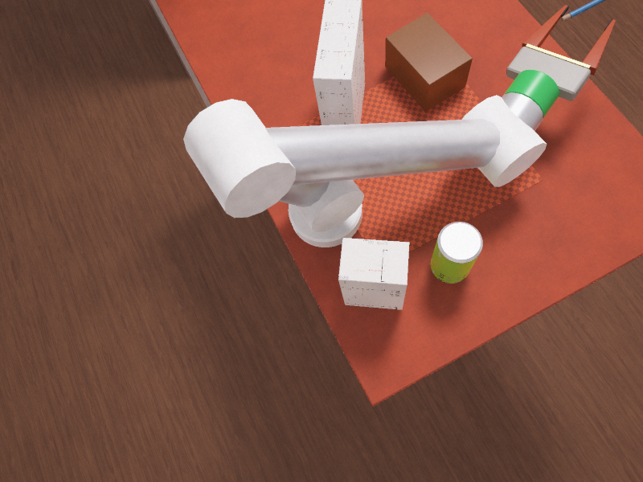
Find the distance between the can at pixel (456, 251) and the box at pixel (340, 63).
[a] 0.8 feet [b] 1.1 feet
[b] 1.1 feet
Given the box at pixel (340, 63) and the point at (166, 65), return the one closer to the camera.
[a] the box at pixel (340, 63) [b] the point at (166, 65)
[a] the box at pixel (340, 63)
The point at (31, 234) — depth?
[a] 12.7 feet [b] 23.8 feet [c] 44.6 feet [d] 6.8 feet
[d] 6.8 feet
